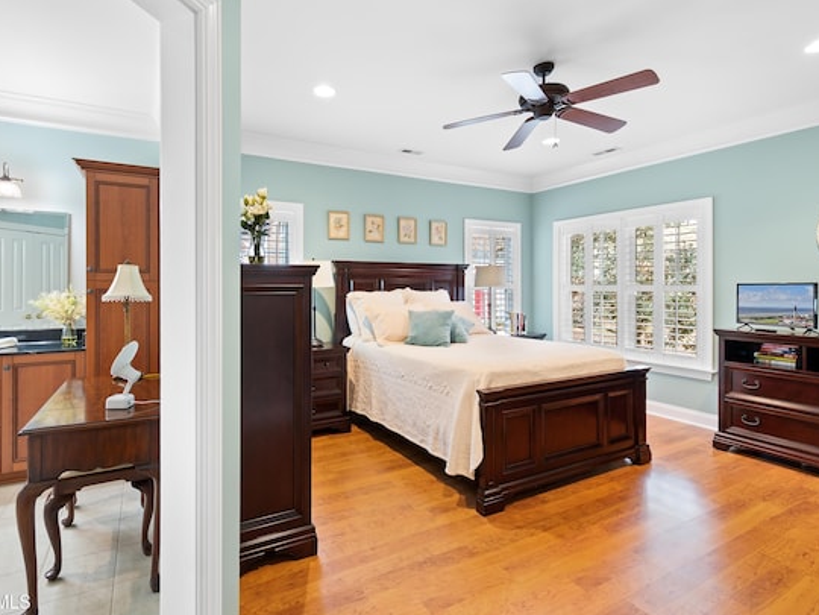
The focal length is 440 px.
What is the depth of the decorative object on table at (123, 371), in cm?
201.0
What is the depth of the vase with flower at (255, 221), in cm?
221.3
